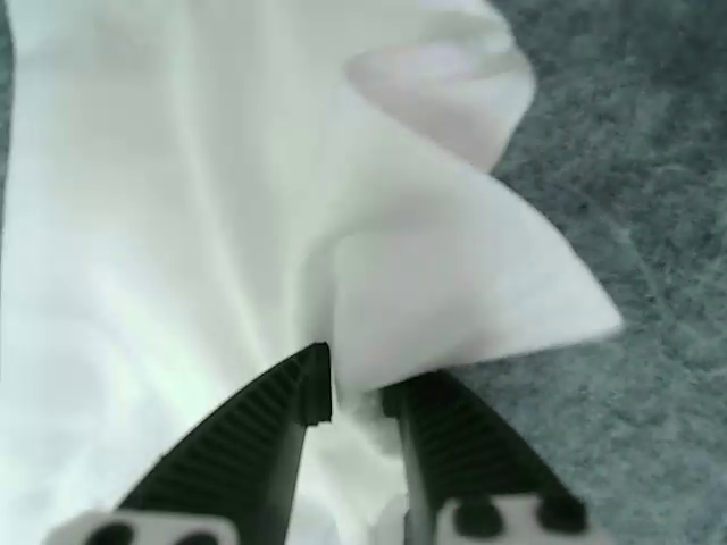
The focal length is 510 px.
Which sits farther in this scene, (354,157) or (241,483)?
(354,157)

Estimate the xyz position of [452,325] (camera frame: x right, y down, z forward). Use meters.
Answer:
(0.024, 0.014, 0.137)

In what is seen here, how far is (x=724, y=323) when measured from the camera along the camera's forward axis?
15.0 centimetres

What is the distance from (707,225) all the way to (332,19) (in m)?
0.113

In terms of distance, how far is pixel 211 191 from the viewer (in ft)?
0.464

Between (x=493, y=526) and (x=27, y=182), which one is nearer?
(x=493, y=526)

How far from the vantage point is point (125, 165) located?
14.0cm

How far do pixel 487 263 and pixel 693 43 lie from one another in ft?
0.239

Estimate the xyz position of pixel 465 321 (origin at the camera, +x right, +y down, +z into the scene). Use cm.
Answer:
(2.8, 1.3, 13.7)

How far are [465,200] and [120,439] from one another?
0.136 meters

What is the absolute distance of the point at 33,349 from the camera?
160 millimetres

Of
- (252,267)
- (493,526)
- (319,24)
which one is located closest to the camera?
(493,526)

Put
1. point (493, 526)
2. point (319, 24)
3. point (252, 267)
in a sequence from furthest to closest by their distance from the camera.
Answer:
1. point (252, 267)
2. point (319, 24)
3. point (493, 526)

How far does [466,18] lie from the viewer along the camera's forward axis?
119mm

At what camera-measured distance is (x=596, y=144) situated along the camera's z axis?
5.28 inches

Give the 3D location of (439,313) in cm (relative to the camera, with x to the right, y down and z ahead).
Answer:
(2.0, 1.1, 13.6)

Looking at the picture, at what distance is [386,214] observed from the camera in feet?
0.430

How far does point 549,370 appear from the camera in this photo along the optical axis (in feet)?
0.516

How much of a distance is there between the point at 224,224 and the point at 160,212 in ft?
0.059

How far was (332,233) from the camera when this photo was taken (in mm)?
135

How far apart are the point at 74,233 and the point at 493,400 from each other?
0.134 m

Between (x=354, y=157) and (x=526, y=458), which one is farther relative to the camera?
(x=354, y=157)

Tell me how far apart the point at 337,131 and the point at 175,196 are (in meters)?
0.050
